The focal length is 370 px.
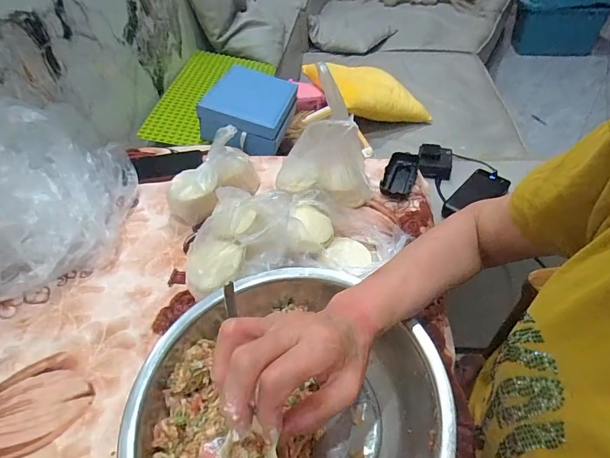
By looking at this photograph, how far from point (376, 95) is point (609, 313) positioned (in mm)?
1065

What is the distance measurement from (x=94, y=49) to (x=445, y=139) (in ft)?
3.317

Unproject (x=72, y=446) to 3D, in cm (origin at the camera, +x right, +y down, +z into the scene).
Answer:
(-23.4, 22.0, 39.0)

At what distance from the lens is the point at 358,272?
18.05 inches

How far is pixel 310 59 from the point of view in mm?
1896

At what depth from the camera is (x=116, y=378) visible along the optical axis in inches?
17.22

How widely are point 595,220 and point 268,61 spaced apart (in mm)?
1191

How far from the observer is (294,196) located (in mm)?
537

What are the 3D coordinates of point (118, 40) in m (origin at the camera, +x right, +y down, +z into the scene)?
(-0.401, -0.408, 0.829)

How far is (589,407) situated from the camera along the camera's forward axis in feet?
0.598

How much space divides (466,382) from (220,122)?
68.1 cm

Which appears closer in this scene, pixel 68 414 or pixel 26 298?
pixel 68 414

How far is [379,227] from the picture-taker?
0.551 metres

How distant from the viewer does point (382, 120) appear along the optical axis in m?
1.205

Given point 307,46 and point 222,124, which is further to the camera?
point 307,46

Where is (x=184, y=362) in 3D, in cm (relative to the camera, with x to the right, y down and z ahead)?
(-12.0, 13.5, 38.3)

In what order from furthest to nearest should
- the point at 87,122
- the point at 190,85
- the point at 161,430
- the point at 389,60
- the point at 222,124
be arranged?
the point at 389,60, the point at 190,85, the point at 222,124, the point at 87,122, the point at 161,430

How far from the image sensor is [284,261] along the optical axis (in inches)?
18.14

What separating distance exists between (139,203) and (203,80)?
626 millimetres

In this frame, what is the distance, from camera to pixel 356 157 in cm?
59.6

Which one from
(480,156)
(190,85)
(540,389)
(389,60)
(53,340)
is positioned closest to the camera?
(540,389)

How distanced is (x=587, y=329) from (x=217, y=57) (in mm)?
1270

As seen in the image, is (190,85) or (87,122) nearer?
(87,122)
